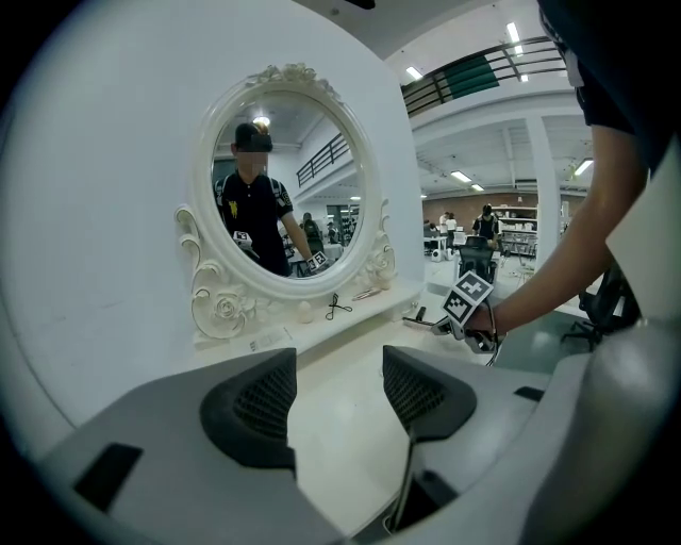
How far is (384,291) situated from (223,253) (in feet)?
1.610

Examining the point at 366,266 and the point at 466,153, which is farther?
the point at 466,153

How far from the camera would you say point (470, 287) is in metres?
0.259

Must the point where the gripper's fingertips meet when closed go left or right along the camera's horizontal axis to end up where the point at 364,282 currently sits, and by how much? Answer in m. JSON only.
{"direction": "right", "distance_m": 0.081}

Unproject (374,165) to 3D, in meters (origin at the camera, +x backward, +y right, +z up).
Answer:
(-0.508, 0.124, 0.374)

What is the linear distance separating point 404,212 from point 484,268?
2.463 metres

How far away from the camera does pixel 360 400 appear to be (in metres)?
0.268

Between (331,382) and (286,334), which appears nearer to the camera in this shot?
(331,382)

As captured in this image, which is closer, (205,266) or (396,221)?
(205,266)

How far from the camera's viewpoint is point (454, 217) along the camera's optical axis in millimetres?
4689

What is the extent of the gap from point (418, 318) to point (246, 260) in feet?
1.753

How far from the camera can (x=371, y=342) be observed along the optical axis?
0.436m

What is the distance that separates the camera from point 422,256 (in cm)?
86.0

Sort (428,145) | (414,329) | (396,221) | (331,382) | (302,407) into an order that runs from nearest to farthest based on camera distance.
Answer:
(302,407) < (331,382) < (414,329) < (396,221) < (428,145)

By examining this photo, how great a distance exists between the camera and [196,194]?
0.250m

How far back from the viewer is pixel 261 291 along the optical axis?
361 millimetres

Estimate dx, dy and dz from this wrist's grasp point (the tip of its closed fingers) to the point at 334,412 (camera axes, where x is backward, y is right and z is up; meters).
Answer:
(-0.138, -0.016, -0.219)

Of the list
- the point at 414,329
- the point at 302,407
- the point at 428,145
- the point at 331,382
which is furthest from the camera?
the point at 428,145

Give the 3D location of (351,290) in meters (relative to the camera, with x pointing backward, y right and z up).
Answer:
(-0.529, 0.042, -0.066)

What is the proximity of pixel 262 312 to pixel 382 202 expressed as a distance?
51.9cm

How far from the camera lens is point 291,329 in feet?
1.265

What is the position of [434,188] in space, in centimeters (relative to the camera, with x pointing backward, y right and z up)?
(-449.3, 312.7, 266.5)

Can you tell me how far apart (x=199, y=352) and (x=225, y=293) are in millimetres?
170

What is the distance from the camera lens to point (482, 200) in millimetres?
4037

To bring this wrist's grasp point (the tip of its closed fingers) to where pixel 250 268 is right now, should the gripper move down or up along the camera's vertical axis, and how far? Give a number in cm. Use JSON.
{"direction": "up", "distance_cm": 5.7}

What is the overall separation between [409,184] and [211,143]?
797mm

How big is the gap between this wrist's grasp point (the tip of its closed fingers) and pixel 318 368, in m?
0.322
